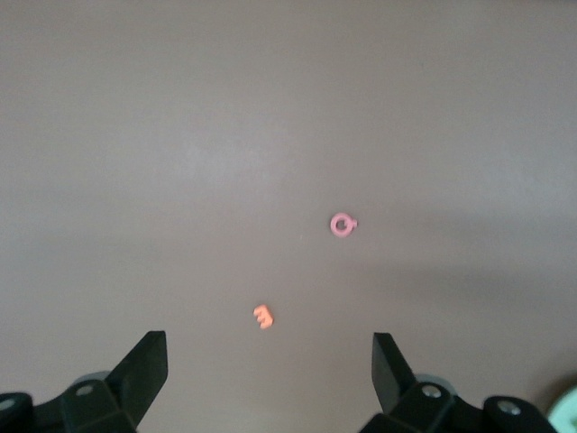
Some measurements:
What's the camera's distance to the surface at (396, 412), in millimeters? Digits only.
98
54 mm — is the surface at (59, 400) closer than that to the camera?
no
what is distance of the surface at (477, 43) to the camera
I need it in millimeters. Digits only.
484
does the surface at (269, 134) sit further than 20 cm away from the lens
yes
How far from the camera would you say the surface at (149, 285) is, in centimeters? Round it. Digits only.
58
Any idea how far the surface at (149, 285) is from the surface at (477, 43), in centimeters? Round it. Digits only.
62
